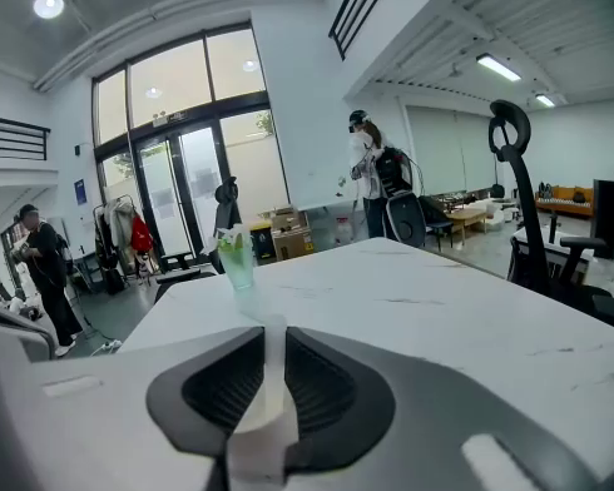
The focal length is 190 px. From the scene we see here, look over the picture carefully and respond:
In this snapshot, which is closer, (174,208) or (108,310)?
(108,310)

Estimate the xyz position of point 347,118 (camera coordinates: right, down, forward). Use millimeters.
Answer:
(695, -1974, 2634)

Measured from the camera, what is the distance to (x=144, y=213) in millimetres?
2519

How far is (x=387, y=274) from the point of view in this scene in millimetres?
380

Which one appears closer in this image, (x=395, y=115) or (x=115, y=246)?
(x=115, y=246)

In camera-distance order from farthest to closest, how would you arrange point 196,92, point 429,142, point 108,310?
point 429,142 > point 196,92 > point 108,310

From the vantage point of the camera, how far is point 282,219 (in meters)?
2.533

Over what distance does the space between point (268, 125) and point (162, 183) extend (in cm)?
206.1

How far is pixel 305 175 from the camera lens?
9.252 ft

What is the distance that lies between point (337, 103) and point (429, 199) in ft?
6.877

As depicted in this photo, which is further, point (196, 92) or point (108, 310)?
point (196, 92)

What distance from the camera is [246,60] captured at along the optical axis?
229.1 centimetres

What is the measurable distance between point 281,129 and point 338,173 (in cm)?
112.1

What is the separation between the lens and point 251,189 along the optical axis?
2929mm

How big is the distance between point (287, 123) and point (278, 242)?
1864 millimetres

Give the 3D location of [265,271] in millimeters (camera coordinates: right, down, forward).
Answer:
(-112, 70, 499)

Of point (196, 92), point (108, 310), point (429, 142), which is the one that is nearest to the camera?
point (108, 310)

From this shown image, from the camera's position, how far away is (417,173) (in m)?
3.041

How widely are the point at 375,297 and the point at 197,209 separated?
3.205 metres

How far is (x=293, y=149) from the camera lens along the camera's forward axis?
2.692 metres

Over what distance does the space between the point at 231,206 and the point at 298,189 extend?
198.0cm

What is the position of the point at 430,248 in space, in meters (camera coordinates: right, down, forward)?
(1.943, 0.063, 2.794)

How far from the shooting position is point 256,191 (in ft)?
9.685
